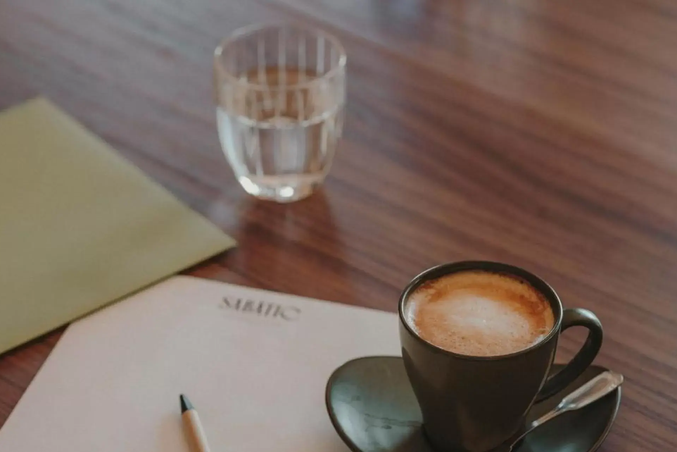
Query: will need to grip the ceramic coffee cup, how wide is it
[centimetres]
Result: Roughly 9.4 cm
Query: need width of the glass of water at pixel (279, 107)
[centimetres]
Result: Roughly 8.2 cm
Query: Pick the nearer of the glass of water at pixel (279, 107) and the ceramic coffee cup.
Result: The ceramic coffee cup
